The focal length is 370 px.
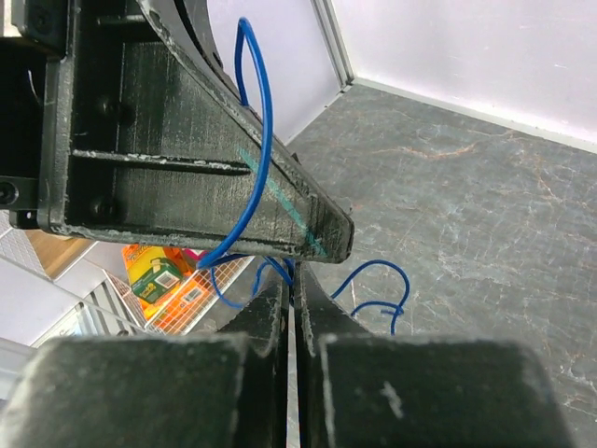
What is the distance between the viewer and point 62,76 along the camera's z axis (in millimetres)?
98

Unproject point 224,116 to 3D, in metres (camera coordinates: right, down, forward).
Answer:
(-0.021, -0.031, 0.103)

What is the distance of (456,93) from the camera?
68.1 centimetres

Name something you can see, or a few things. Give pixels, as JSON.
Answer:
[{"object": "blue cable", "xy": [267, 131]}]

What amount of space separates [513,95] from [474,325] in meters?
0.391

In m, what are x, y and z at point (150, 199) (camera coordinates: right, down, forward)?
(-0.044, -0.008, 0.111)

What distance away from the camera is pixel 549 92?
54.5 centimetres

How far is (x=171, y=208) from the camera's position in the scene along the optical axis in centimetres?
10.9

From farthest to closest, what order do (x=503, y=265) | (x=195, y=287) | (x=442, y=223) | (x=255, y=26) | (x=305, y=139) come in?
(x=305, y=139) > (x=255, y=26) > (x=195, y=287) > (x=442, y=223) > (x=503, y=265)

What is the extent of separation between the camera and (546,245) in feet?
1.560

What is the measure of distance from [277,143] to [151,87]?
0.136ft

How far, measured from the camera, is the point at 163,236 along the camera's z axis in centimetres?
10.3

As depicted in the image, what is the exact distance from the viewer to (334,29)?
0.809 metres

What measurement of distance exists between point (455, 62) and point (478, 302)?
1.392 ft

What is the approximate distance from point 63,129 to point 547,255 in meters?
0.540

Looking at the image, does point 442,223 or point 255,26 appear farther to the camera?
point 255,26

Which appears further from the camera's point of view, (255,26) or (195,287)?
(255,26)

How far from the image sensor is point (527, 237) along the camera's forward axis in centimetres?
49.0
